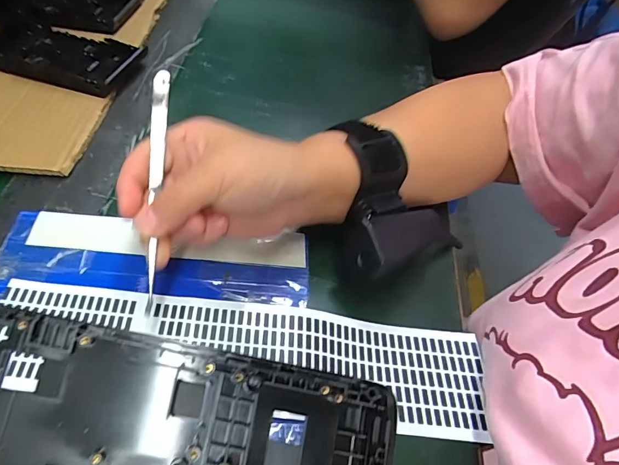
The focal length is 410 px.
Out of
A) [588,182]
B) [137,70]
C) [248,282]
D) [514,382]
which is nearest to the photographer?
[514,382]

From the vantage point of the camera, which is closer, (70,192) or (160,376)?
(160,376)

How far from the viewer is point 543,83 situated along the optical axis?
0.30 meters

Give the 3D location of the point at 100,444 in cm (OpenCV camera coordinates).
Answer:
(-6.3, 6.3, 11.4)

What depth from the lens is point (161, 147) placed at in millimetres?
231

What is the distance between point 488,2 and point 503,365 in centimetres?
37.3

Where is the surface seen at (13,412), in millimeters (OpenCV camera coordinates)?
(-88, 54, 110)

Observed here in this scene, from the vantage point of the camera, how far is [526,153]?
1.056 feet

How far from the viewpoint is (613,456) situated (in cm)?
17.5

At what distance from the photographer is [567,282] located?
228mm

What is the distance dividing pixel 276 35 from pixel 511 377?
1.414 feet

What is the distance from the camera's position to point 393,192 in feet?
0.93

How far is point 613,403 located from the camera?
18.8cm

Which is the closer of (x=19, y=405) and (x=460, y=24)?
(x=19, y=405)

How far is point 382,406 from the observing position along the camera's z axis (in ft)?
0.42

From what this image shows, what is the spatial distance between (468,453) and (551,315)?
0.288 feet

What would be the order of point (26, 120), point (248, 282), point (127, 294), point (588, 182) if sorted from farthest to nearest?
point (26, 120), point (588, 182), point (248, 282), point (127, 294)

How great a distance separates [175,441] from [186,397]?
13 millimetres

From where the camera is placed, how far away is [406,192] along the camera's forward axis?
0.29 meters

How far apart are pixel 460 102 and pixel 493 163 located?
5.5 cm

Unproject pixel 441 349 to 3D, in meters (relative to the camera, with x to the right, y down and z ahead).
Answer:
(0.080, 0.075, 0.278)

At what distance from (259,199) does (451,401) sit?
16.3 cm

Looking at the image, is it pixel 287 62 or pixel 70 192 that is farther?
pixel 287 62
